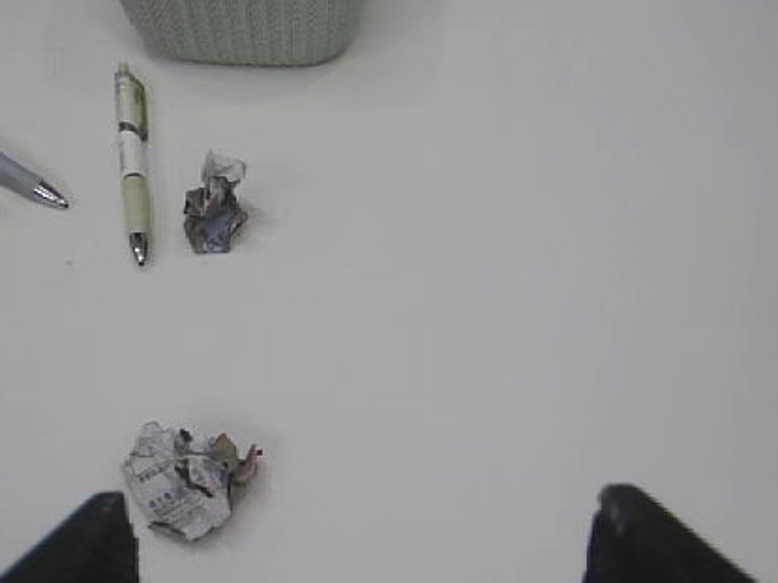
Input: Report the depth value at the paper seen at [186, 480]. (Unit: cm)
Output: 34.1 cm.
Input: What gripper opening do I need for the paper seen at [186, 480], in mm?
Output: 45 mm.
